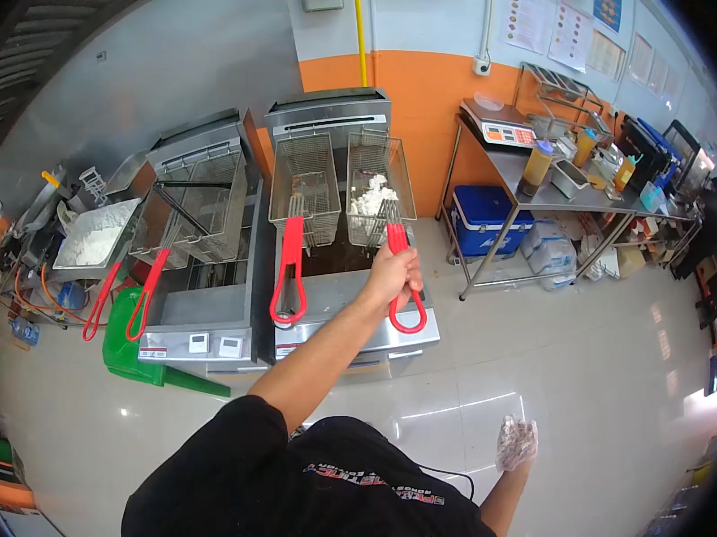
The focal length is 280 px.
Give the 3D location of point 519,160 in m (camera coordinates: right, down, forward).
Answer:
(1.109, -0.730, 1.535)

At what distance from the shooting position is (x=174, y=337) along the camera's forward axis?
24.36 inches

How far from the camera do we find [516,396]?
1.28m

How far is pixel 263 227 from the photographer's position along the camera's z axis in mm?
805

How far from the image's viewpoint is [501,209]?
1513 millimetres

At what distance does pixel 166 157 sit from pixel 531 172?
4.253 feet

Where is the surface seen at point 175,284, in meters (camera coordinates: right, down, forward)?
(-0.663, 0.056, 0.837)

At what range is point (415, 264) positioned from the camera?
40.2 centimetres

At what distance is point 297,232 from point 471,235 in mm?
1394

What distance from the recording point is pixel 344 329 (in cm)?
35.4

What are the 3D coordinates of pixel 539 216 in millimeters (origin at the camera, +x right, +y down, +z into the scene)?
(1271, -364, 1589)

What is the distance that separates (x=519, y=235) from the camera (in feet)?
5.52

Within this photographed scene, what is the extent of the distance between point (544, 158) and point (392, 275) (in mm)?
848

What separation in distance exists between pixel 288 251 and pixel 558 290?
6.079 feet

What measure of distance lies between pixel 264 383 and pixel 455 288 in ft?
4.96

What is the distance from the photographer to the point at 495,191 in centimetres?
152.8

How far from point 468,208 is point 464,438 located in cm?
130.1

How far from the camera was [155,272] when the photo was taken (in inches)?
16.36
